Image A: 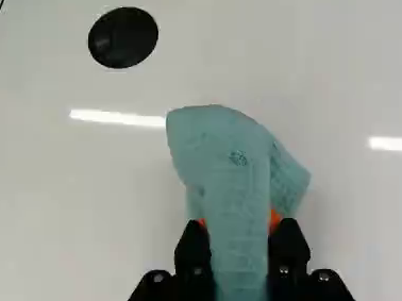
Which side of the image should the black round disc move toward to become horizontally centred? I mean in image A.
Right.
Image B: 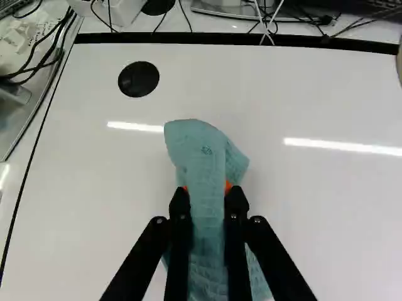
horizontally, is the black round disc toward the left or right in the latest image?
Left.
